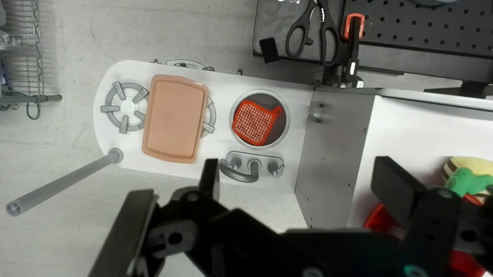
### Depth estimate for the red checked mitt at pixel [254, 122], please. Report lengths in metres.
0.79 m

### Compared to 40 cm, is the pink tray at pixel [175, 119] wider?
no

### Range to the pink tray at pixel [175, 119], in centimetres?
76 cm

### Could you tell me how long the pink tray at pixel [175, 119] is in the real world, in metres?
0.23 m

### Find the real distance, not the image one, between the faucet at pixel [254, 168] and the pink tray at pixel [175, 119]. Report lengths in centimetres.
25 cm

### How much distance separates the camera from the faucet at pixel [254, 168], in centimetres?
73 cm

